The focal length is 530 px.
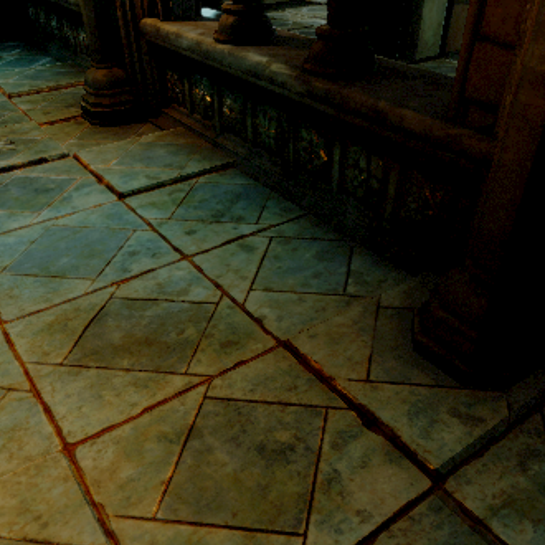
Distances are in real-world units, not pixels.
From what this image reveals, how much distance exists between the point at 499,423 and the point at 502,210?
31.2 inches

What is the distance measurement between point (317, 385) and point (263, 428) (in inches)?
12.6

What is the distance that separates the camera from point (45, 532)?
1.60m

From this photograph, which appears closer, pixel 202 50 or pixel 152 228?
pixel 152 228

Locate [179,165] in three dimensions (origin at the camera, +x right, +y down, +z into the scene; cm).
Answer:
(-68, -75, 398)

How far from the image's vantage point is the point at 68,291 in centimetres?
275

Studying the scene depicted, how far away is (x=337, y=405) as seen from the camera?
2078 millimetres

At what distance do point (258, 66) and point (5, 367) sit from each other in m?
2.25

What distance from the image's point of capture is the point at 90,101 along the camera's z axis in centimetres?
482

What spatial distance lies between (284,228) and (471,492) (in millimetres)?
1937

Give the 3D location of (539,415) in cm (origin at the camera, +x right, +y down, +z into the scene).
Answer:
(105, 57, 202)

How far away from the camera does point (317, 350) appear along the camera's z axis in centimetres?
229

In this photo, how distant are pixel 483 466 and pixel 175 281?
173 centimetres

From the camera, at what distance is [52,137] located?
4.47 meters

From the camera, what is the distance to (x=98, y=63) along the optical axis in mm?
4750

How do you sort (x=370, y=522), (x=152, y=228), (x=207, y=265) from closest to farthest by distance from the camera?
1. (x=370, y=522)
2. (x=207, y=265)
3. (x=152, y=228)

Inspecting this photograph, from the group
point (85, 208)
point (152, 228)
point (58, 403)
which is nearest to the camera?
point (58, 403)

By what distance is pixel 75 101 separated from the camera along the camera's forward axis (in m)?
5.39

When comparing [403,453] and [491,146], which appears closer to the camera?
[403,453]

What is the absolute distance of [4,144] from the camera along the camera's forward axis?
4.32m

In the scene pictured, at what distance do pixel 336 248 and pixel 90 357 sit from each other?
1.49 m

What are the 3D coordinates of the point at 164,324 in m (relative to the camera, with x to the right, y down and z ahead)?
(-0.52, 0.26, 2.52)

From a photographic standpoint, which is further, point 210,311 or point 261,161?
point 261,161
